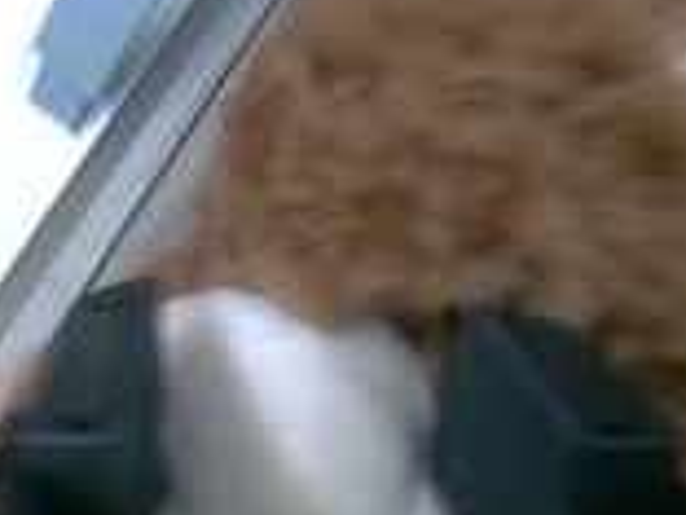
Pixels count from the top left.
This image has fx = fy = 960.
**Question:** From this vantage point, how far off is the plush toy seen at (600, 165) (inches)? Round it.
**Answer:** around 5 in

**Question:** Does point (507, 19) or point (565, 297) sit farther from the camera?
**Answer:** point (507, 19)

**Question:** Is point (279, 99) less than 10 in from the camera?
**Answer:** yes

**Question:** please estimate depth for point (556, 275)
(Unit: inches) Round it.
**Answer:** around 4 in

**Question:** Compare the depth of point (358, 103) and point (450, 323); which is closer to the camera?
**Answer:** point (450, 323)

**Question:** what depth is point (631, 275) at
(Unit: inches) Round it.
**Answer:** around 4 in

